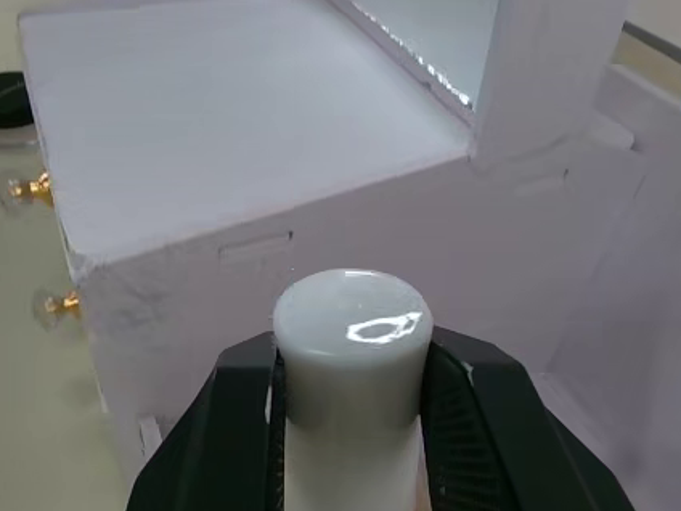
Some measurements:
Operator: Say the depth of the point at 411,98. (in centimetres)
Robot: It's roughly 22 centimetres from the lens.
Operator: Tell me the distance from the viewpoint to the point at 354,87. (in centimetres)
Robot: The depth is 22 centimetres.
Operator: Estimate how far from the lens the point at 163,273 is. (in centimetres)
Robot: I'd say 16 centimetres.
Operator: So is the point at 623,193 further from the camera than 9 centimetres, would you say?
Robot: yes
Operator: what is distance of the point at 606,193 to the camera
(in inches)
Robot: That's 9 inches.
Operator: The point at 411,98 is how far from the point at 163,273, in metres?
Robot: Roughly 0.10 metres.
